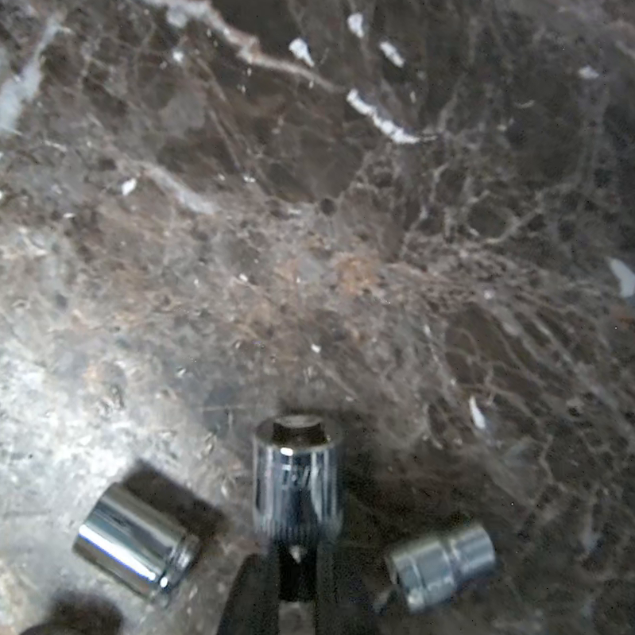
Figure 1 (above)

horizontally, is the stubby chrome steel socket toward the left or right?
right
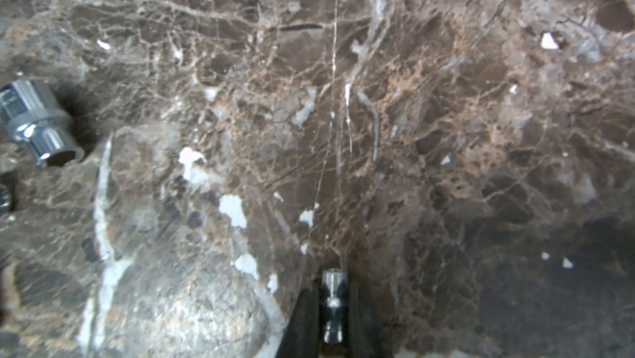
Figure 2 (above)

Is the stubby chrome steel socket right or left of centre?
left
